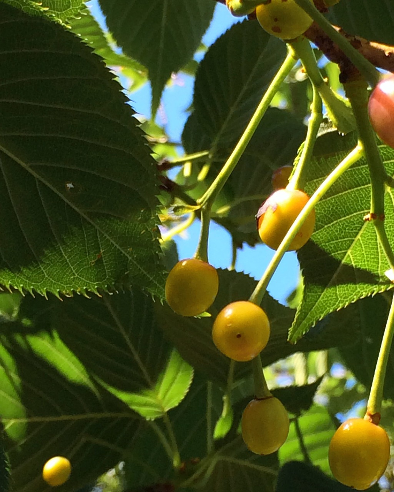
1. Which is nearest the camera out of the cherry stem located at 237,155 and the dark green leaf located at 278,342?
The cherry stem
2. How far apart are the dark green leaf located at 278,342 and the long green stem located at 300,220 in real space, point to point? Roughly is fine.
About 7 centimetres
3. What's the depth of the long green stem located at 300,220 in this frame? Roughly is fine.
About 15 centimetres
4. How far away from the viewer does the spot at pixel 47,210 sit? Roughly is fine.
About 16 centimetres
